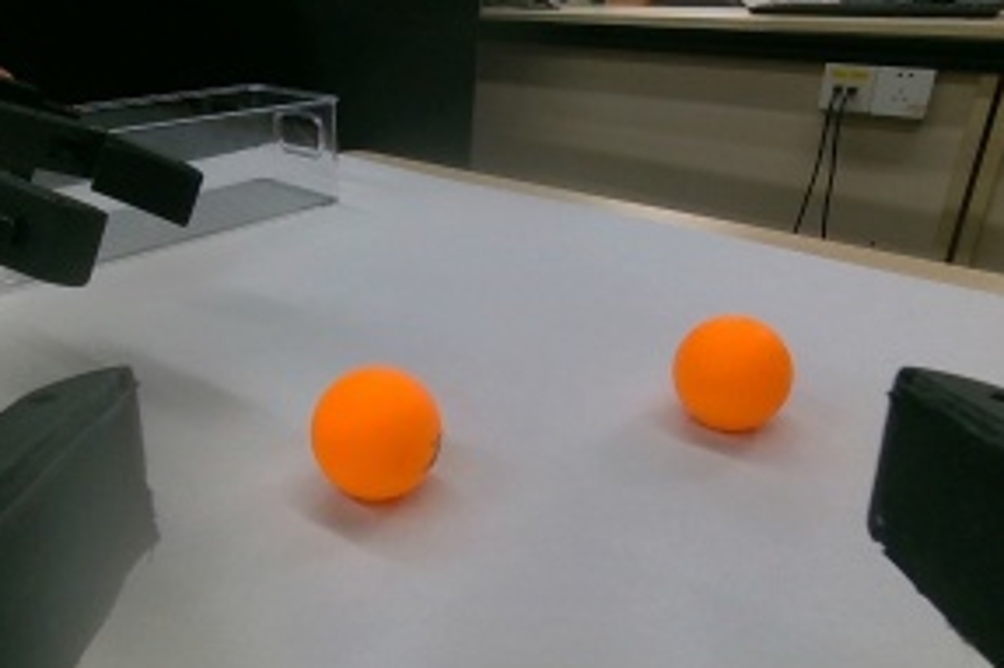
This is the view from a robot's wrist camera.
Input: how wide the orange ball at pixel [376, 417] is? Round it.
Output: Approx. 4 centimetres
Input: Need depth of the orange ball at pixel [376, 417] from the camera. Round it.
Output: Approx. 22 centimetres
